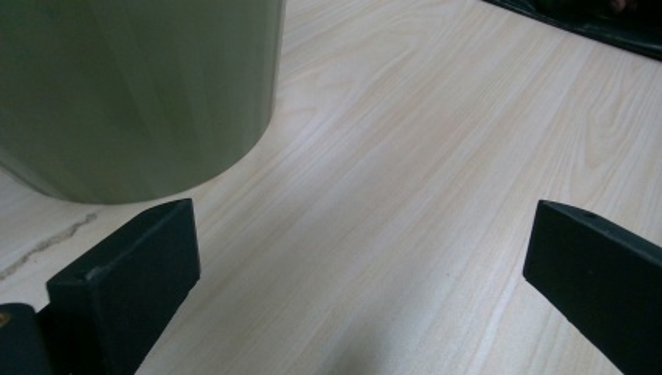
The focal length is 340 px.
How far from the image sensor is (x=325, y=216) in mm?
184

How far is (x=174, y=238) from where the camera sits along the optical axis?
74mm

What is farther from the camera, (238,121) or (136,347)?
(238,121)

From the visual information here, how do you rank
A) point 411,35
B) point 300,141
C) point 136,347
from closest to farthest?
point 136,347 < point 300,141 < point 411,35

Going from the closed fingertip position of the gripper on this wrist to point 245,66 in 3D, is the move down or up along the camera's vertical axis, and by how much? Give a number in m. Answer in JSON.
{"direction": "up", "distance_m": 0.063}

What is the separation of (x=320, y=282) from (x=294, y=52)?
17.8cm

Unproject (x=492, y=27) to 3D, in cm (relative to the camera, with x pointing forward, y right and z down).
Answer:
(31.6, 15.2, -15.1)

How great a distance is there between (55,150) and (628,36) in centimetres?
45.7

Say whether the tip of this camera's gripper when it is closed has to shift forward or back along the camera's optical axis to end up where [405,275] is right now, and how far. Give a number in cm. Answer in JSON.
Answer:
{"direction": "forward", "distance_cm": 5.7}

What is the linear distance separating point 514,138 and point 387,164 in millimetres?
98

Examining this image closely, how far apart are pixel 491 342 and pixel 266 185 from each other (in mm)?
138

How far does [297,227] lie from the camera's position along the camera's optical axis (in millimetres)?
178

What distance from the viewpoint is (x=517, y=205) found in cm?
20.3

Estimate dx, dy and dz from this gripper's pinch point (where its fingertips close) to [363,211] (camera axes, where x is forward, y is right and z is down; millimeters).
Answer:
(75, 8, 6)

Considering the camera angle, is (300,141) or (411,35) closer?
(300,141)

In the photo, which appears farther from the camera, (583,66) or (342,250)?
(583,66)

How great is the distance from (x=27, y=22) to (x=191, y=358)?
12.8cm

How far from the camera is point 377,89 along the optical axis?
246mm

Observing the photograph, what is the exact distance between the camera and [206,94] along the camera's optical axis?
14.6 centimetres

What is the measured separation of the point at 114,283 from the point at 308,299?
0.366ft

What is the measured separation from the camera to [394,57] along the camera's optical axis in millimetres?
271

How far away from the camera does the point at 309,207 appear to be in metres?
0.19

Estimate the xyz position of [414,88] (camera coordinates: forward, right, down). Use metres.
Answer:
(0.252, 0.062, -0.074)

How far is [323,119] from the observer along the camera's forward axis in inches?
8.79

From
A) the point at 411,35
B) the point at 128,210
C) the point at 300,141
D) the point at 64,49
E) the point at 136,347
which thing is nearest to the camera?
the point at 136,347

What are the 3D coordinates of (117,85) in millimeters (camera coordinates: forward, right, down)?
(119, -75, -36)

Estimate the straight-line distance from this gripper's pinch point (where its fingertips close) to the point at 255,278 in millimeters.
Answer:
75
